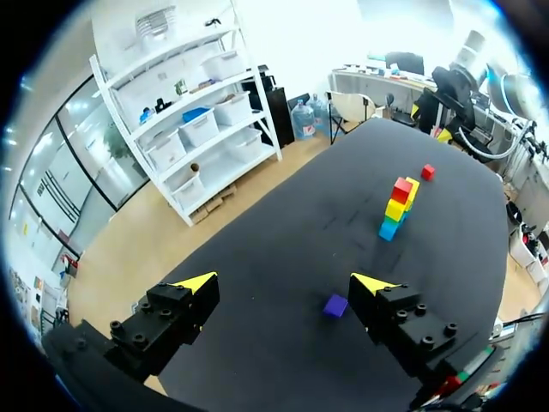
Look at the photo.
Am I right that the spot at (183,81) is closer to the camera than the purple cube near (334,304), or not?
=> No
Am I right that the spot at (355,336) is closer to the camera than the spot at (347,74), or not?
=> Yes
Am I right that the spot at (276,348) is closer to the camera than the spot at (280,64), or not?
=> Yes
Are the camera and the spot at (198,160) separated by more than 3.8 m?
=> No
